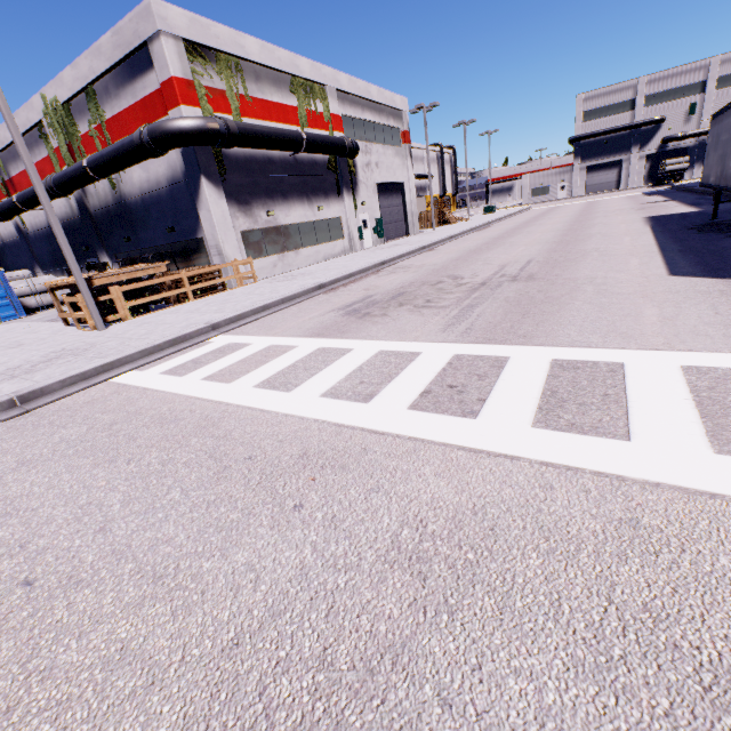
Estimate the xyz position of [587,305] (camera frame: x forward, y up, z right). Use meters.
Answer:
(7.18, 1.18, 4.36)

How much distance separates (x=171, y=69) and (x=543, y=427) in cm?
1919

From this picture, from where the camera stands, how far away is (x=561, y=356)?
5207 mm

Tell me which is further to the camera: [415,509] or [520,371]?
[520,371]

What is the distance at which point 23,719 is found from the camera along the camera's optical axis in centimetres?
202

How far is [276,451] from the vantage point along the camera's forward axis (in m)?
4.09

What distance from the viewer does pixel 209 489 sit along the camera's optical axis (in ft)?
12.0

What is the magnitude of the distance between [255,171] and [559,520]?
2072cm

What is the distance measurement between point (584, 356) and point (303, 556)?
4510mm

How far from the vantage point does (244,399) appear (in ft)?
18.3

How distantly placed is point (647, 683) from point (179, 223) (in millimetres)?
21524

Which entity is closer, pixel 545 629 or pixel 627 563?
pixel 545 629

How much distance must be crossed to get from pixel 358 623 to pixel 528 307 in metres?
7.02

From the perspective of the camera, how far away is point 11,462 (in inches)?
192

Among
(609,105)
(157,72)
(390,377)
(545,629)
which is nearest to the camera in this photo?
(545,629)

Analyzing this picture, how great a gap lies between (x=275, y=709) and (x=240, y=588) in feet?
2.71

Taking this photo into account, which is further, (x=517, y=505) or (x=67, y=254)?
(x=67, y=254)

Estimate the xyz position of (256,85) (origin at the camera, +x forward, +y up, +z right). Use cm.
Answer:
(1842, 1413, -550)

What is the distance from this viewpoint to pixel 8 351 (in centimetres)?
1098

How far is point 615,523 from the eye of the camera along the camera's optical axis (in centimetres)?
257

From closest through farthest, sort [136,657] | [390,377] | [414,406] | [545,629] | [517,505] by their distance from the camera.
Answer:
[545,629] → [136,657] → [517,505] → [414,406] → [390,377]

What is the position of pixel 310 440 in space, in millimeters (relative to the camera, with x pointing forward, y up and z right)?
(4207, -861, -638)

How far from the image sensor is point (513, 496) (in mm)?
2947
